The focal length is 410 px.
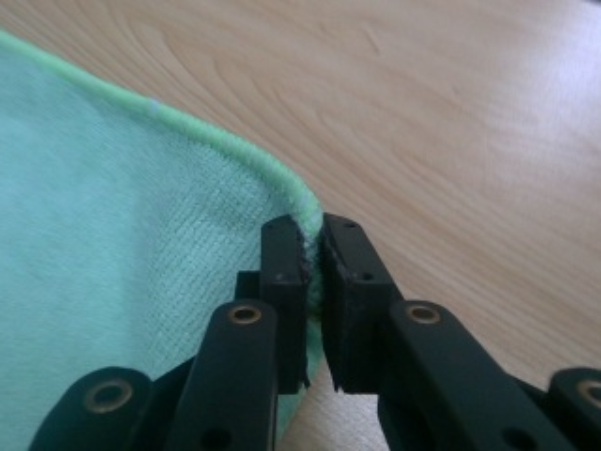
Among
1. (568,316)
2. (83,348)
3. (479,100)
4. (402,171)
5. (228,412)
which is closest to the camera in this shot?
(228,412)

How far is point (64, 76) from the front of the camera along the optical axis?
0.157 m

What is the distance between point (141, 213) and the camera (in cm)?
11.8

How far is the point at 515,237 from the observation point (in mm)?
147

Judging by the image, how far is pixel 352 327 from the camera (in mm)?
77

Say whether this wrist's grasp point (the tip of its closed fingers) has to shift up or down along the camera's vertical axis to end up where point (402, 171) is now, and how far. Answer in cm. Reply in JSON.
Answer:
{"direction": "up", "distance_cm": 2.7}

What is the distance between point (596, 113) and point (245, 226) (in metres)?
0.165

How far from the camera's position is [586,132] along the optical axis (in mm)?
176

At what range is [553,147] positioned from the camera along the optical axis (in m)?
0.170

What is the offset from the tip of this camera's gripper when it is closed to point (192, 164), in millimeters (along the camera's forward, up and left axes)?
(16, 26, 36)

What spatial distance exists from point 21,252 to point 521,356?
147 mm

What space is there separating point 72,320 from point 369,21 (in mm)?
185

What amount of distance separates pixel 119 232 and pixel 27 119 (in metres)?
0.071

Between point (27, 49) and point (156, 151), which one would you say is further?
point (27, 49)

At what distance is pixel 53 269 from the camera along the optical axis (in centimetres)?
10.4

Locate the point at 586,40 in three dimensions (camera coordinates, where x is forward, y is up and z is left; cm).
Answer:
(20.9, 9.1, -14.0)

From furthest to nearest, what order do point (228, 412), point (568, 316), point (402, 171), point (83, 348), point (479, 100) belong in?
point (479, 100) > point (402, 171) > point (568, 316) > point (83, 348) > point (228, 412)

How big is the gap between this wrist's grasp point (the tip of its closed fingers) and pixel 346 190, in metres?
0.044

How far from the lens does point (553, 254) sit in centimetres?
14.5

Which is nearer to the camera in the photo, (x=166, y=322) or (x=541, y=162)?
(x=166, y=322)

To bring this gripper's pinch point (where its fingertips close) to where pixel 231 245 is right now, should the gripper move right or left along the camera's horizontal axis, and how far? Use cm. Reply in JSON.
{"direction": "left", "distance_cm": 2.0}

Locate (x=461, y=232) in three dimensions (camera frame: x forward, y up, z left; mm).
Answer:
(146, -2, -55)

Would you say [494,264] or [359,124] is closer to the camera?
[494,264]

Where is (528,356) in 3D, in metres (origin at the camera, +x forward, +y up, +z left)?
(0.126, -0.039, -0.068)

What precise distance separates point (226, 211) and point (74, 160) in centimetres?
5.9

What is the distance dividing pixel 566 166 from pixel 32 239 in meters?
0.190

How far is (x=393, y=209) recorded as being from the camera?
0.484ft
